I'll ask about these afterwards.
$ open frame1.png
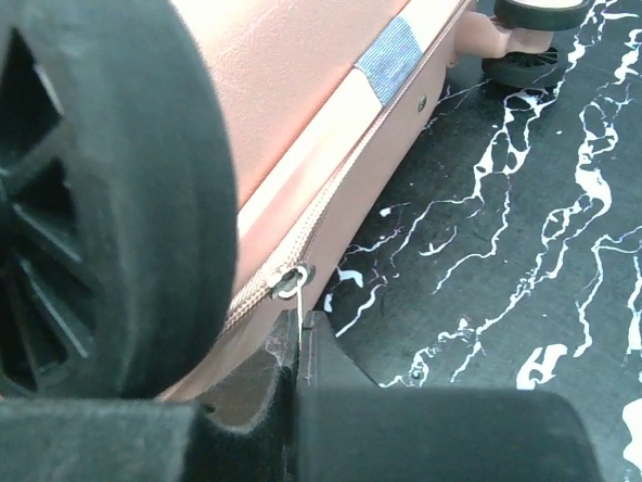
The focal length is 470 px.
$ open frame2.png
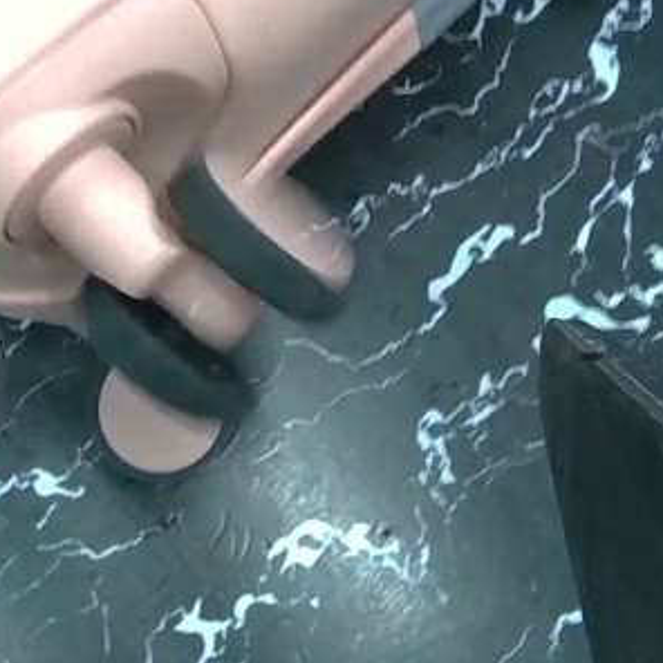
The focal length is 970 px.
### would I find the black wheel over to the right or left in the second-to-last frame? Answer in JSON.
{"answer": "right"}

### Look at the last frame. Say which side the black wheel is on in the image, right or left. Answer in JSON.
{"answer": "left"}

